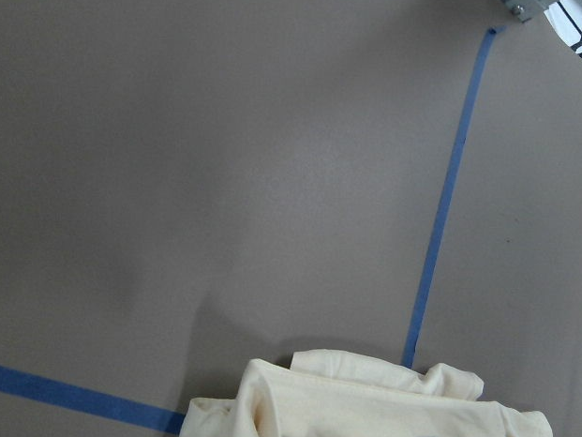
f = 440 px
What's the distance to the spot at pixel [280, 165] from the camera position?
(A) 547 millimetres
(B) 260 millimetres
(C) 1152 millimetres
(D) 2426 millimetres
B

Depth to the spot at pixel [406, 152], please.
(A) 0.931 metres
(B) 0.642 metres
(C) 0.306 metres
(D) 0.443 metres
C

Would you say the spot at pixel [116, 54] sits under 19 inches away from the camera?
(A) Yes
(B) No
A

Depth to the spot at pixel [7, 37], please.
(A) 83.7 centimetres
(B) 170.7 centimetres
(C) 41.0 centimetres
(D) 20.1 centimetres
D

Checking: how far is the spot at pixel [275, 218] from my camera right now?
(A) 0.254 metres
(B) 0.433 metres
A

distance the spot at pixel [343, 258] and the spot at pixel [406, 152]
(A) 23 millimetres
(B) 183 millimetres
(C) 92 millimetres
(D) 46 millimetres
C

